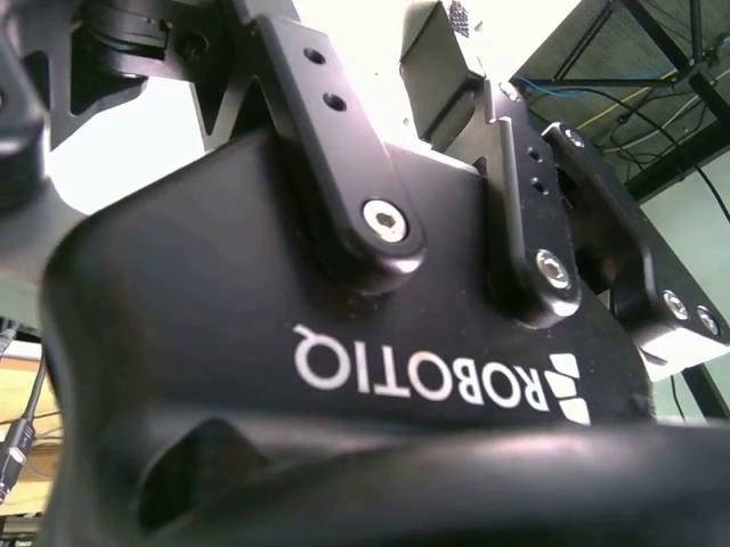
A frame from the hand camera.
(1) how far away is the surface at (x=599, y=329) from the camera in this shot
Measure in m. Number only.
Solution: 0.099
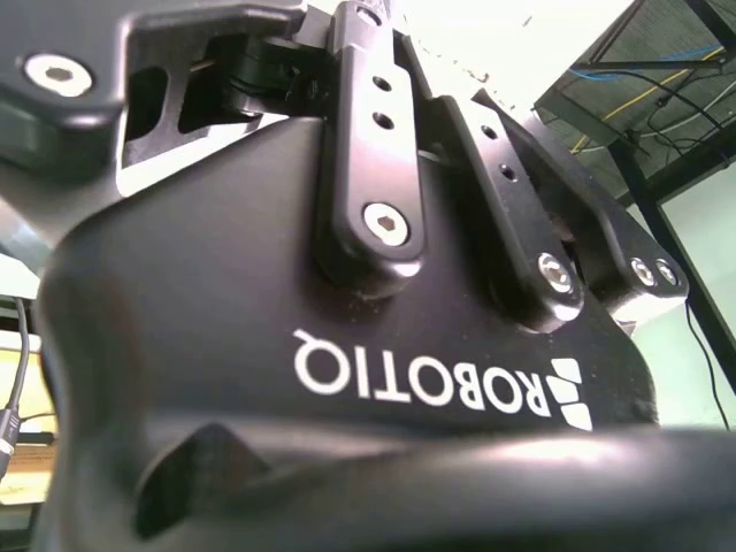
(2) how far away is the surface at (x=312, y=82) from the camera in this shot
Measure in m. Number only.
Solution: 0.124
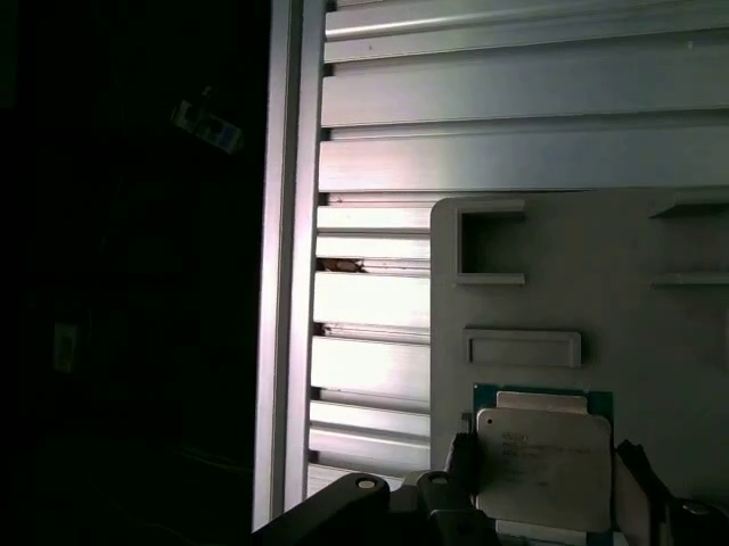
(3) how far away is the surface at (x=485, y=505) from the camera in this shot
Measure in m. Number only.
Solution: 0.153
